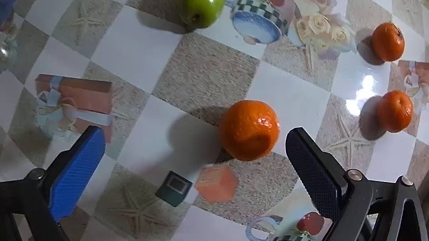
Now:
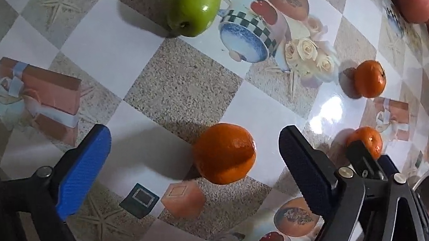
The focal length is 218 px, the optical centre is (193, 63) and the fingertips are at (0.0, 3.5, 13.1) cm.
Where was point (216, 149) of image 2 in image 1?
[238, 126]
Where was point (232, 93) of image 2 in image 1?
[252, 74]
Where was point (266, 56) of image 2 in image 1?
[279, 36]
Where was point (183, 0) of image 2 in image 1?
out of view
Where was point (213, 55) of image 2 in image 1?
[228, 42]
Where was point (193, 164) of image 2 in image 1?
[222, 146]
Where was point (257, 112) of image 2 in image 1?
[278, 90]
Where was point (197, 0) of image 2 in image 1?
out of view
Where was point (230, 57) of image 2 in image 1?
[245, 41]
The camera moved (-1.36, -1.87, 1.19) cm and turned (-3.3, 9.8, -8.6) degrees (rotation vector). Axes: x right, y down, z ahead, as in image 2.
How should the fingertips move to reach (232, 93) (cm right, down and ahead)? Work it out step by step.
Match in image 1: (252, 74)
Lens distortion: small
Corrected for the turn = (252, 74) rotated by (3.3, -9.8, 8.6) degrees = (212, 67)
Shift in y = 67 − 93 = -26 px
Pixels from centre = 67 − 63 = 4 px
Depth = (focal length × move down − pixels from centre × move ahead) ÷ shift = (218 × (-1.87) − 4 × 1.19) ÷ (-26) = (-407.66 − 4.76) ÷ (-26) = -412.42 ÷ (-26) = 15.9 cm
Right of the camera = (x − centre x) × depth ÷ focal length = (232 − 193) × 15.9 ÷ 218 = 2.8 cm
Down from the camera = (y − centre y) × depth ÷ focal length = (93 − 63) × 15.9 ÷ 218 = 2.2 cm
From the fingertips = (right, down, depth) − fingertips = (2.8, 2.2, 15.9) − (0.0, 3.5, 13.1) = (2.8, -1.3, 2.8) cm
Between the fingers? no
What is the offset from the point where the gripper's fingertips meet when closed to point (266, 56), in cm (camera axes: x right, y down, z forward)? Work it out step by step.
Match in image 1: (279, 36)
Lens distortion: too large to triangulate
Depth ≈ 17.0 cm
Right of the camera ≈ 5.9 cm
Down from the camera ≈ -0.6 cm
From the fingertips = (right, down, depth) − fingertips = (5.9, -0.6, 17.0) − (0.0, 3.5, 13.1) = (5.9, -4.1, 3.9) cm
Between the fingers? no
